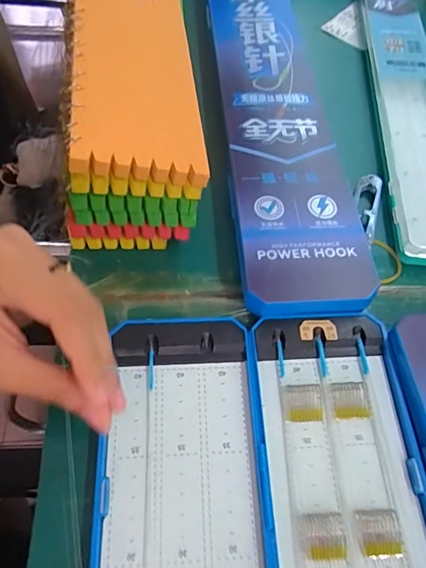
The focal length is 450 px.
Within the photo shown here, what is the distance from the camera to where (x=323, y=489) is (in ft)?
0.79

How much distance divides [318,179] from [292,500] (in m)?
0.22

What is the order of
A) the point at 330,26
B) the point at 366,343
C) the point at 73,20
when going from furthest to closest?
the point at 330,26 > the point at 73,20 > the point at 366,343

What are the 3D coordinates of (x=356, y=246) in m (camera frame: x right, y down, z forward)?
(0.097, -0.026, 0.303)

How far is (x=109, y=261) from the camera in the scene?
32.1 cm

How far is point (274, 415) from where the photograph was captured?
10.29 inches

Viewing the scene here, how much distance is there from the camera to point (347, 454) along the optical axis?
0.25 m

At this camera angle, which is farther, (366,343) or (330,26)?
(330,26)

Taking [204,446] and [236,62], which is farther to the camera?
[236,62]

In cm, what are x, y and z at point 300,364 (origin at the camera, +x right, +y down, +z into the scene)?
(5.5, 5.0, 27.7)

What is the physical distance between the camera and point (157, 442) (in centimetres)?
25.2

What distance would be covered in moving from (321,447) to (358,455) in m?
0.02

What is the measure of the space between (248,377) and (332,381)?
0.05 meters

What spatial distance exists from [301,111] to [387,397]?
24.5 cm

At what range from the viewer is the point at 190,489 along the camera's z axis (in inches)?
9.42

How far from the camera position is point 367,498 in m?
0.24

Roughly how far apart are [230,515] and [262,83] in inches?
13.51

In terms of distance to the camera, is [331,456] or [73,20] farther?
[73,20]

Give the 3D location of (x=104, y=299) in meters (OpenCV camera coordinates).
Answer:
(-0.071, 0.010, 0.300)

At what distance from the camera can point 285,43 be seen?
438mm

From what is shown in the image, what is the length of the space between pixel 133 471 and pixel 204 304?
111 mm

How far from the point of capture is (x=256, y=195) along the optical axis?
324mm

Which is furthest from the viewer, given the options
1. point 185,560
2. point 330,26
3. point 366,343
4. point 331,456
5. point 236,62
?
point 330,26
